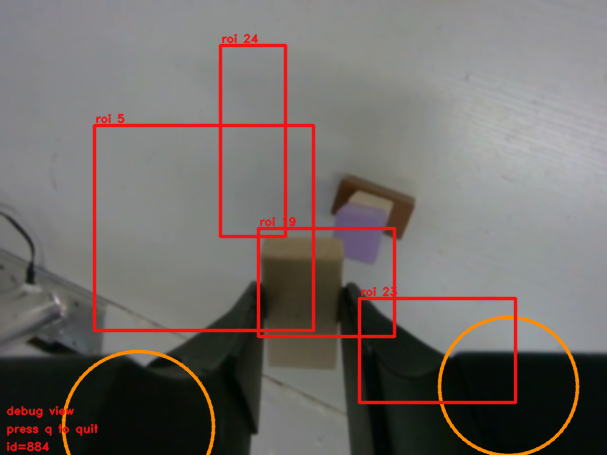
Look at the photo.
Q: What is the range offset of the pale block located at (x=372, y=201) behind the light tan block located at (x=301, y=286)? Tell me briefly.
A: About 13.5 cm.
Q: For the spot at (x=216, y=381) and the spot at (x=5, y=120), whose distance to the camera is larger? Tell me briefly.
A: Farther: the spot at (x=5, y=120)
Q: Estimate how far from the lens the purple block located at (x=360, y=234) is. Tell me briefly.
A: Maybe 23.6 cm.
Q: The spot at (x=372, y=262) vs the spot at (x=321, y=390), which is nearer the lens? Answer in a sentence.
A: The spot at (x=372, y=262) is closer to the camera.
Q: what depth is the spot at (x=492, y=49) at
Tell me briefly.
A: Around 26.3 cm.
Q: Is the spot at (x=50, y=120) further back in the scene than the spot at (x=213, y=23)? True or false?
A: True
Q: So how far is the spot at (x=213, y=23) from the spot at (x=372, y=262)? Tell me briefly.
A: About 24.6 cm apart.
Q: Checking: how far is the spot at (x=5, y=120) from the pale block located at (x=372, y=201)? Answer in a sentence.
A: The distance is about 42.9 cm.
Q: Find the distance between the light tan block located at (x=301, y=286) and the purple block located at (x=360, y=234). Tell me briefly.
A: 10.8 cm or so.
